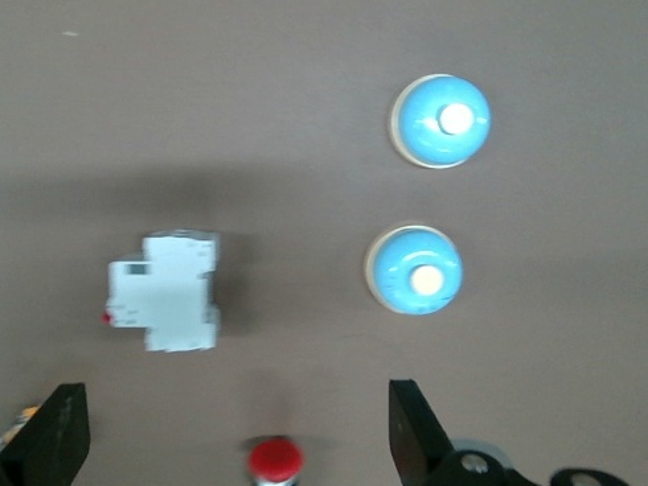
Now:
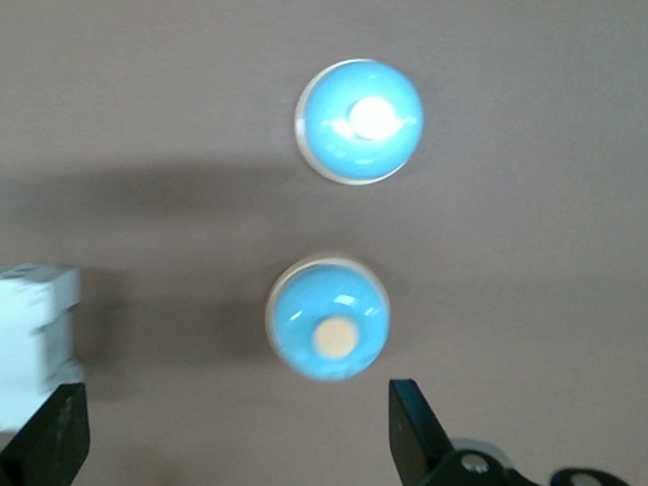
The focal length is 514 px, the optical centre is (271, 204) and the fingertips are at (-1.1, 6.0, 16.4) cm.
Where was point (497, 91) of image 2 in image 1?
[543, 99]
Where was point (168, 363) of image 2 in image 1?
[288, 306]
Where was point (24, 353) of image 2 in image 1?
[191, 293]
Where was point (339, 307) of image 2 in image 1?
[426, 259]
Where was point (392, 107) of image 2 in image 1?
[470, 111]
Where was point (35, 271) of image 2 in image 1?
[192, 234]
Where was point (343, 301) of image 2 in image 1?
[428, 255]
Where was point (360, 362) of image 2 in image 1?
[442, 300]
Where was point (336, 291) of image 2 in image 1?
[422, 248]
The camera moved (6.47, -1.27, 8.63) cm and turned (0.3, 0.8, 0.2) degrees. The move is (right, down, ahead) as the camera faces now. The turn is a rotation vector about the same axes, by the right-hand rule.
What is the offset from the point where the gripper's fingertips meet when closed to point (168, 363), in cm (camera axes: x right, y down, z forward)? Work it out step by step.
Same point in image 1: (288, 306)
Lens distortion: small
Without the rotation = (288, 306) rotated by (-0.3, -0.8, -0.2) degrees = (281, 309)
Disparity in x = 281 - 168 = 113 px
Pixels from centre = 281 - 271 = 10 px
Depth = (focal length * move right - pixels from centre * move ahead) / disparity = (514 * 6.47 - 10 * 8.63) / 113 = (3325.58 - 86.3) / 113 = 3239.28 / 113 = 28.7 cm
Right of the camera = (x - centre x) * depth / focal length = (168 - 271) * 28.7 / 514 = -5.8 cm
Down from the camera = (y - centre y) * depth / focal length = (363 - 204) * 28.7 / 514 = 8.9 cm
From the fingertips = (right, down, depth) - fingertips = (-5.8, 8.9, 28.7) - (-1.1, 6.0, 16.4) = (-4.7, 2.9, 12.3) cm
Between the fingers? no
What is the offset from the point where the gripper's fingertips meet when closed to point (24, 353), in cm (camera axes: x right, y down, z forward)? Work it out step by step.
Same point in image 1: (191, 293)
Lens distortion: small
Without the rotation = (191, 293) rotated by (-0.3, -0.8, -0.2) degrees = (184, 296)
Disparity in x = 184 - 24 = 160 px
Pixels from centre = 184 - 271 = -87 px
Depth = (focal length * move right - pixels from centre * move ahead) / disparity = (514 * 6.47 - (-87) * 8.63) / 160 = (3325.58 - (-750.81)) / 160 = 4076.39 / 160 = 25.5 cm
Right of the camera: about -12.4 cm
Down from the camera: about 7.5 cm
From the fingertips = (right, down, depth) - fingertips = (-12.4, 7.5, 25.5) - (-1.1, 6.0, 16.4) = (-11.3, 1.5, 9.1) cm
Between the fingers? no
